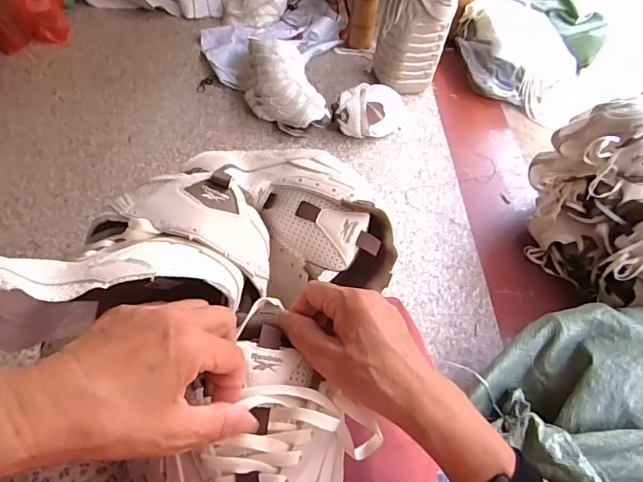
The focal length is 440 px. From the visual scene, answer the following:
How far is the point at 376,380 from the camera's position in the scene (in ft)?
0.93

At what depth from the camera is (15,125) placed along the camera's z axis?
1202 mm

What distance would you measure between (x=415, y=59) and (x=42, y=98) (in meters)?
1.11

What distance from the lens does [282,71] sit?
4.033 ft

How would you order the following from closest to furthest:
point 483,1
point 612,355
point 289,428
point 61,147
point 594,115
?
point 289,428, point 612,355, point 594,115, point 61,147, point 483,1

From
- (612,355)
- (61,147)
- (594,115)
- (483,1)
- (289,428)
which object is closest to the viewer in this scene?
(289,428)

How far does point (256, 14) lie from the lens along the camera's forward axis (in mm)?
1565

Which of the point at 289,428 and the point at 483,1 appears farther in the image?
the point at 483,1

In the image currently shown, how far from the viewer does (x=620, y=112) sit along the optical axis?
2.796ft

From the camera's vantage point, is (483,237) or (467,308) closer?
(467,308)

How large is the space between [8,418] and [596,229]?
1.11m

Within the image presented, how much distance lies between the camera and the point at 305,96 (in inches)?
46.90

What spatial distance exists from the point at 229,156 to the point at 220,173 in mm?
81

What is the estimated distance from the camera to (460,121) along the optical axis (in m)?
1.45

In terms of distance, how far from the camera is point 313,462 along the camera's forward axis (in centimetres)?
29.6

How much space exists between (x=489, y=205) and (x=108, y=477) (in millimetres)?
1082

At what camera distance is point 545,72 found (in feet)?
4.67

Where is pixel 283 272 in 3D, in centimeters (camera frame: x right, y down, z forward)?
(-3.4, 2.9, 40.3)

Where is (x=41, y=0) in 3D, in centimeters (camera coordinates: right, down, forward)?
(-87.6, -75.3, 137.9)

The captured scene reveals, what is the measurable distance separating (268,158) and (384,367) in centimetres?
24.6

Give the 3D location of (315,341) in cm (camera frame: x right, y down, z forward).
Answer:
(-0.4, 6.8, 30.3)

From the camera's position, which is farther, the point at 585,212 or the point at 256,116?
the point at 256,116

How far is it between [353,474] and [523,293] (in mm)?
777
